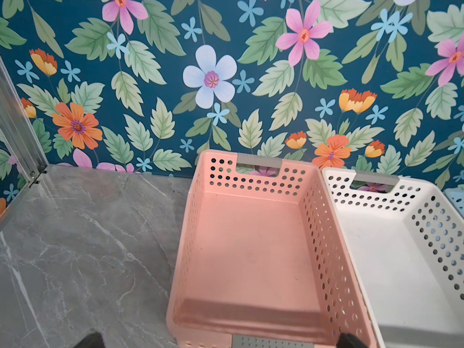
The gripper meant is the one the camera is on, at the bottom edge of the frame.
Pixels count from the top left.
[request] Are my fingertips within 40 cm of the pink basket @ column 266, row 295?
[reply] Yes.
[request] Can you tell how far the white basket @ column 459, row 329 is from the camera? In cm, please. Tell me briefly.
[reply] I'd say 34.1 cm.
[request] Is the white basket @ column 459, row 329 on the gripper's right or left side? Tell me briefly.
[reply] I'm going with right.
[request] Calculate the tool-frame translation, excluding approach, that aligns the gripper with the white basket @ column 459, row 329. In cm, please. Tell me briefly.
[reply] Go 33.6 cm right and 20.9 cm down.
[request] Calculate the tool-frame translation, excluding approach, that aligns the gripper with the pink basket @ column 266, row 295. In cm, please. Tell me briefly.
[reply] Shift 5.9 cm right and 16.9 cm down.
